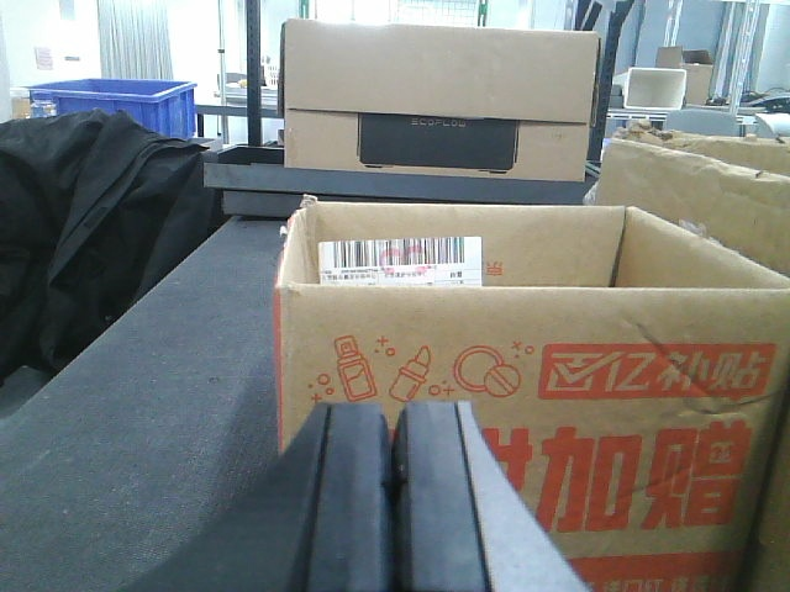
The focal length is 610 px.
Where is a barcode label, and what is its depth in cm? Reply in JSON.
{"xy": [401, 262], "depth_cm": 34.2}
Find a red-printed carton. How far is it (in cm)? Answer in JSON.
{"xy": [530, 408], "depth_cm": 22.5}
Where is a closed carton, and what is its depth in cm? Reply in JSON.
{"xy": [438, 91], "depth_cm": 94.8}
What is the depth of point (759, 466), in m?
0.237
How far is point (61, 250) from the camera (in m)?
1.014
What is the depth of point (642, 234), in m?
0.341
